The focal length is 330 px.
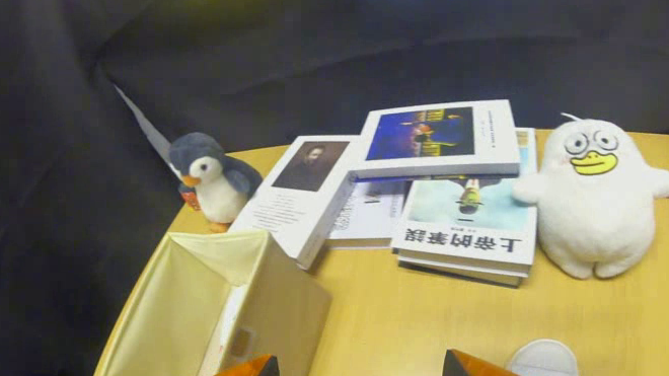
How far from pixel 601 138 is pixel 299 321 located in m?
0.426

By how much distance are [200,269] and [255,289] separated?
0.231 m

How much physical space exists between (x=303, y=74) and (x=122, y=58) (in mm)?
648

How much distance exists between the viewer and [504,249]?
12.76 inches

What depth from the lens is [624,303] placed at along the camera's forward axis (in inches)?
10.33

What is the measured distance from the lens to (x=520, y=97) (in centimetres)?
56.3

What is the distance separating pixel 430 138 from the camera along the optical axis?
0.479 metres

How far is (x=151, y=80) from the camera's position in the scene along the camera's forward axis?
0.884m

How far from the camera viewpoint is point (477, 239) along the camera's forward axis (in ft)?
1.141

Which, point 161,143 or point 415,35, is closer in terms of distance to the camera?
point 415,35

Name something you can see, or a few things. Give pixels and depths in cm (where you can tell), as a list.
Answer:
- grey penguin plush (213,177): 57.4 cm
- white duck plush (598,197): 25.9 cm
- wooden table (644,326)
- cream fabric storage box (177,326): 42.9 cm

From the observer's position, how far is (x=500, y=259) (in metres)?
0.317

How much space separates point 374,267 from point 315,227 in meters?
0.108

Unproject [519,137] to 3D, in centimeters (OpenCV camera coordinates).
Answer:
(27.5, -9.6, 44.4)

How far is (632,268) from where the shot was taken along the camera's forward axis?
0.288 metres

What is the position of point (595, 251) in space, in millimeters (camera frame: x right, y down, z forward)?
(275, 68, 267)

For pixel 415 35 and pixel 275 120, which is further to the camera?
pixel 275 120

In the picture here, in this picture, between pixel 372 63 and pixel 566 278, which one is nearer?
pixel 566 278
